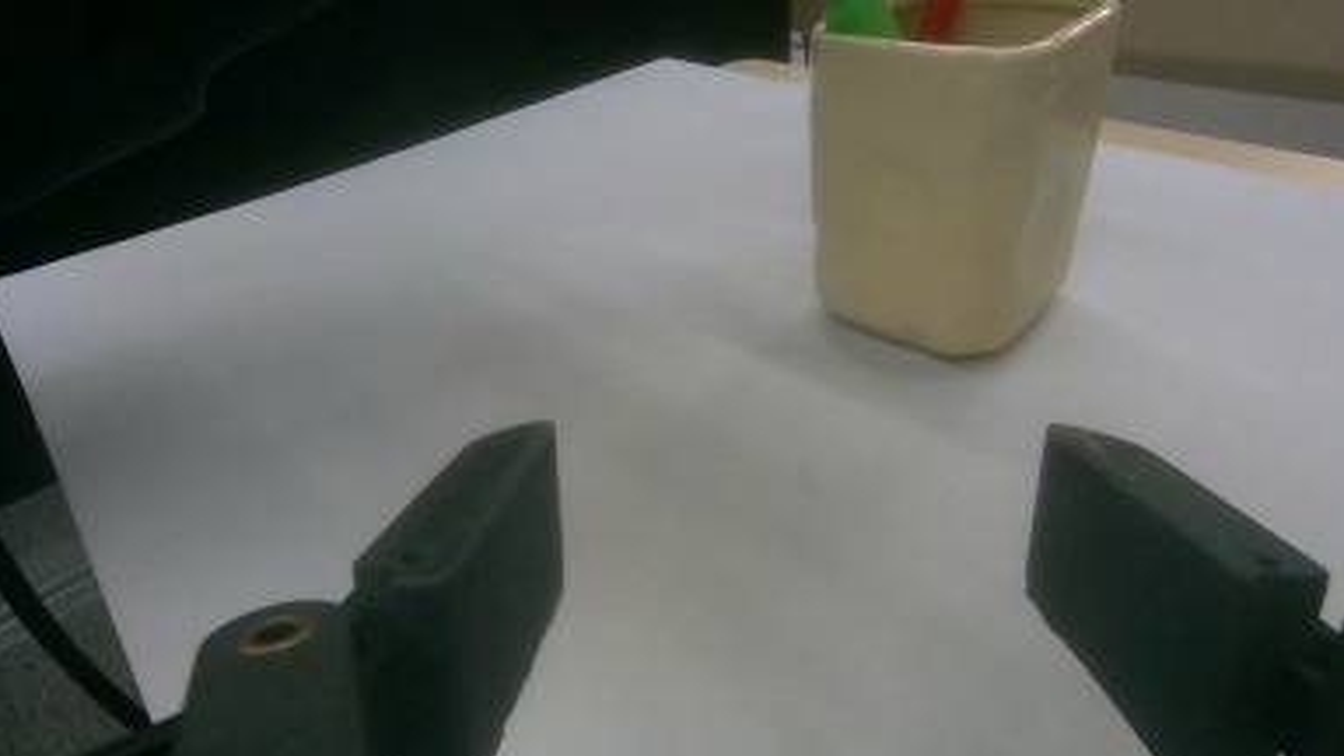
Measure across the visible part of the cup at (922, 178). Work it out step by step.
Physical size: about 9.6 cm
Endpoints: (813, 178), (1086, 178)
Size in pixels = 1086 - 813 = 273 px
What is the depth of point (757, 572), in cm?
22.0
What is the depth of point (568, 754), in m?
0.18
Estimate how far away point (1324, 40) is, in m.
1.21
